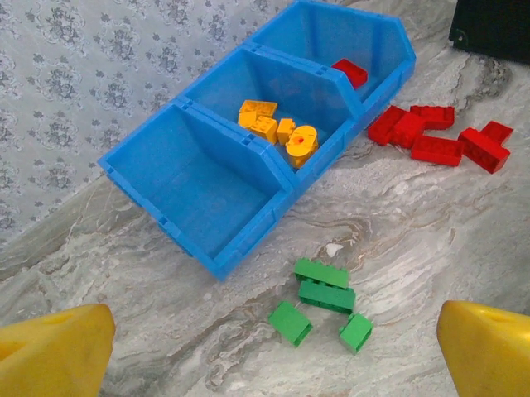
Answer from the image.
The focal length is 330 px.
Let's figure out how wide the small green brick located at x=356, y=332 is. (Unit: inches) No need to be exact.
1 inch
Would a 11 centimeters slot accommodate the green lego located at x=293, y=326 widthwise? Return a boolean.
True
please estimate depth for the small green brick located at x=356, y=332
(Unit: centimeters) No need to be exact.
33 centimeters
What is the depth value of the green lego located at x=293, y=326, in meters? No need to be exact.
0.36 meters
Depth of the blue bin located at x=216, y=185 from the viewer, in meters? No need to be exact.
0.53 meters
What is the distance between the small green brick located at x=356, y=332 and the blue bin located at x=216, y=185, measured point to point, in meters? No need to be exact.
0.31 meters
